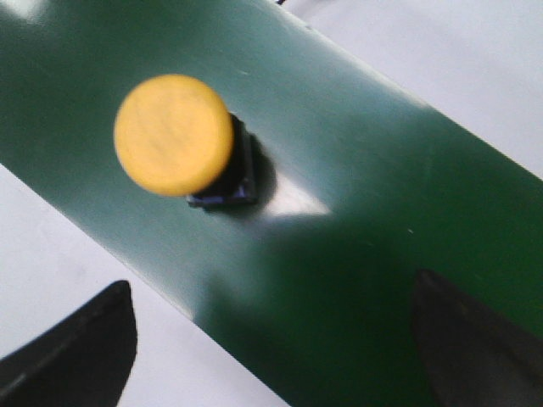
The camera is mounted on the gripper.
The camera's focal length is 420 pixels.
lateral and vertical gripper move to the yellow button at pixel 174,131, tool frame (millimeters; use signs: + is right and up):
[-32, 43]
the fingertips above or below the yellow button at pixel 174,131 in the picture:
below
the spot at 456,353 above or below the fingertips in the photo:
below
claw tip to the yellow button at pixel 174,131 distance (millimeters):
62
